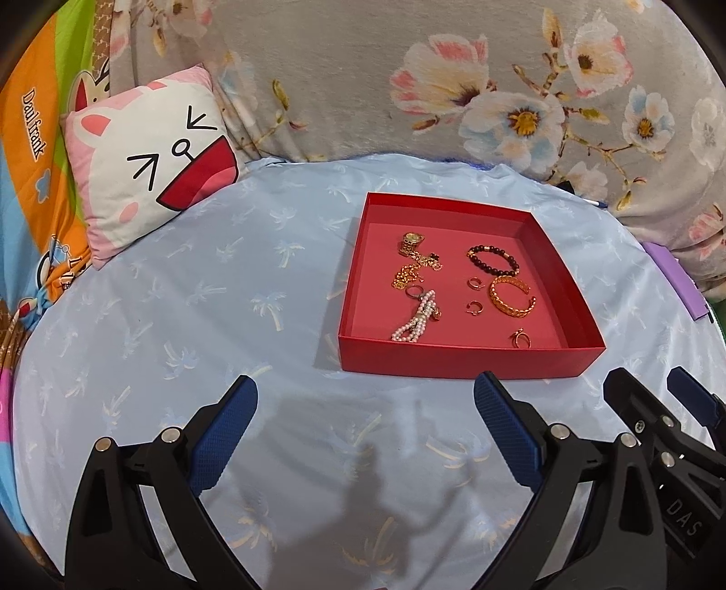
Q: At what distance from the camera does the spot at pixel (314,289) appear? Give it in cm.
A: 29.8 cm
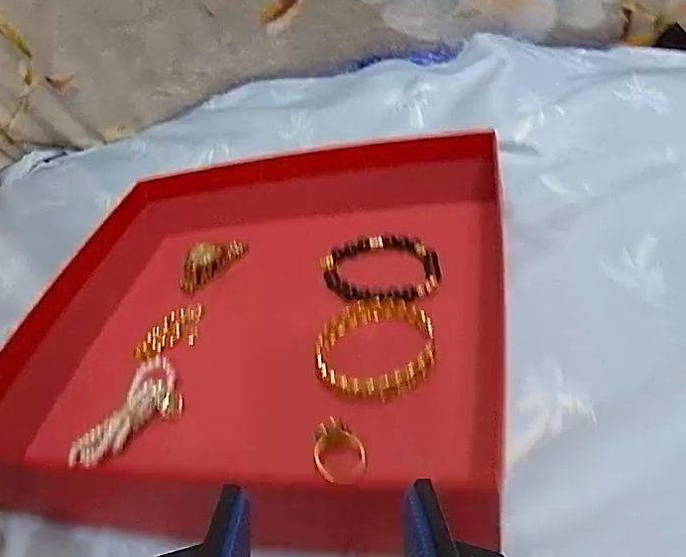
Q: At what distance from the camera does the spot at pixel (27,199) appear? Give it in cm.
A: 52.6 cm
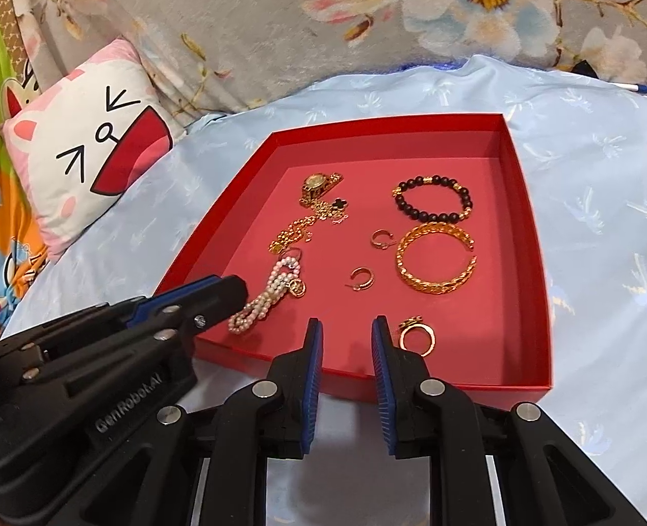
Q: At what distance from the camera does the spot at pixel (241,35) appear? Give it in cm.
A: 40.3 cm
